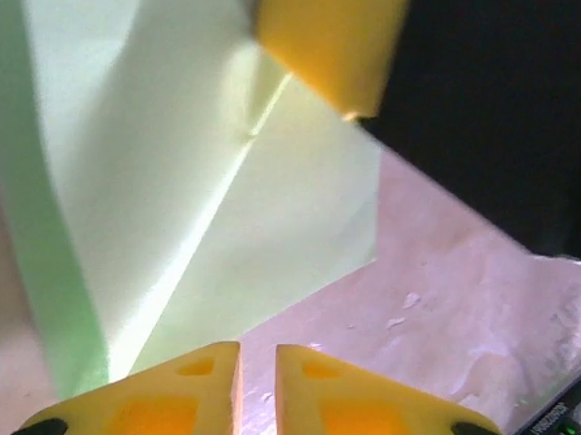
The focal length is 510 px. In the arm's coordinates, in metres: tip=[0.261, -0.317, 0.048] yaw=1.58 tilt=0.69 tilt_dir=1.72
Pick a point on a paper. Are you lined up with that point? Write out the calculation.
Paper: pixel (173, 126)
Going straight down, the gripper lands at: (169, 290)
Error right in the picture ≈ 0.002 m
Error up in the picture ≈ 0.039 m
Picture right, in the arm's axes = (cos(yaw), sin(yaw)) = (cos(1.58), sin(1.58)) = (-0.009, 1.000)
Picture up, in the arm's axes = (-sin(yaw), cos(yaw)) = (-1.000, -0.009)
Move = error right × picture right + error up × picture up = 0.002 × (-0.009, 1.000) + 0.039 × (-1.000, -0.009) = (-0.039, 0.002) m
New position = tip + move = (0.261, -0.317) + (-0.039, 0.002) = (0.222, -0.315) m
Length of the move = √((-0.039)² + 0.002²) = 0.039 m
Lined up (within 0.02 m)? 0.039 ≥ 0.02, so no
